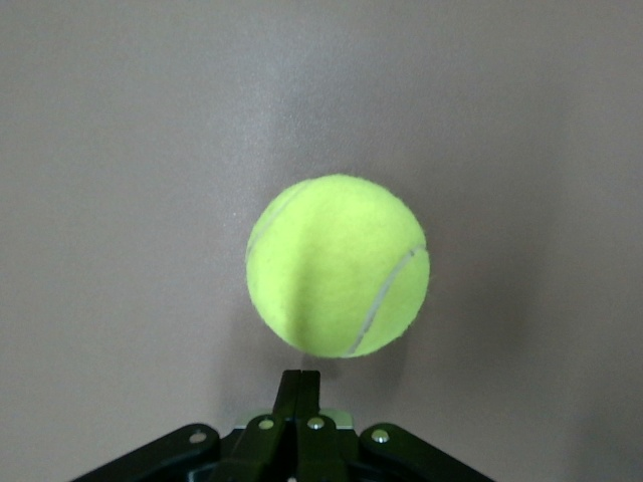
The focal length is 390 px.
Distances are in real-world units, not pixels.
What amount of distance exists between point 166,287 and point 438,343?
0.414 feet

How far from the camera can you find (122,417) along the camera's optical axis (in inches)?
7.24

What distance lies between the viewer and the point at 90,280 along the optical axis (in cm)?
17.9

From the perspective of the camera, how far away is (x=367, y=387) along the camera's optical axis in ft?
0.583

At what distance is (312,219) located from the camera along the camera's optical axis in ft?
0.410

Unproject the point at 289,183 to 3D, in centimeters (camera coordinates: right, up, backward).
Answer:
(-1.5, 2.7, -17.1)

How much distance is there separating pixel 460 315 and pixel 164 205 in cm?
14.1

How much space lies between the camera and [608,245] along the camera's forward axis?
0.549 feet

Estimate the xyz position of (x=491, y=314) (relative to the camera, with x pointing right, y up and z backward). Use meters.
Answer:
(0.074, -0.031, -0.172)

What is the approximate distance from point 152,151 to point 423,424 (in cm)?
17.4

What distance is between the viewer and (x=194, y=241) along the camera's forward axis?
17.5 centimetres

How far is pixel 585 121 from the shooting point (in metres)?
0.163

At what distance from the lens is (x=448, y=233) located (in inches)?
6.70

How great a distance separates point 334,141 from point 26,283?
0.514 ft

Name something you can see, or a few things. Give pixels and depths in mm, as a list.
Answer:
- ball [340, 265]: 122 mm
